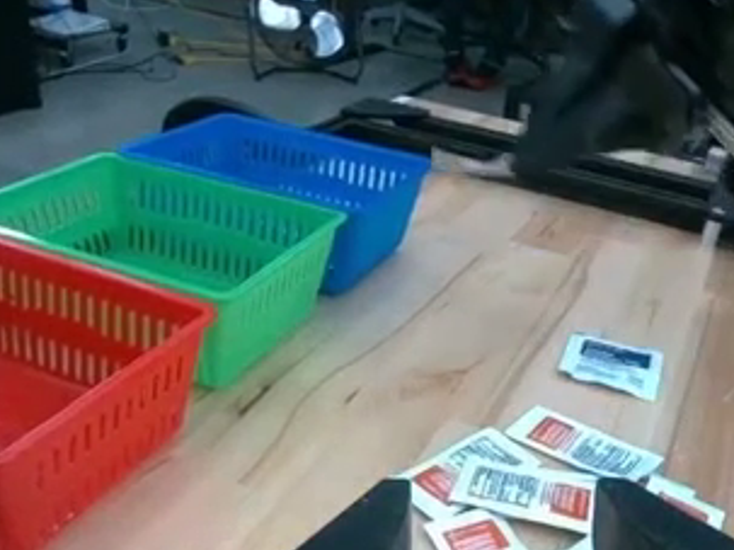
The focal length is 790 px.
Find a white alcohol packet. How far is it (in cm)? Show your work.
Location: (546, 432)
Opposite edges: (519, 420), (646, 474)
Size in pixels = √((646 - 519)² + (474 - 420)²) = 138 px
Actual size ≈ 6.1 cm
Distance = focal length · actual size / size in pixels = 790 · 6.1 / 138 = 34.9 cm
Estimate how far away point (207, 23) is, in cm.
458.4
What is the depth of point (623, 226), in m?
0.586
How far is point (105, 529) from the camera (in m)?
0.278
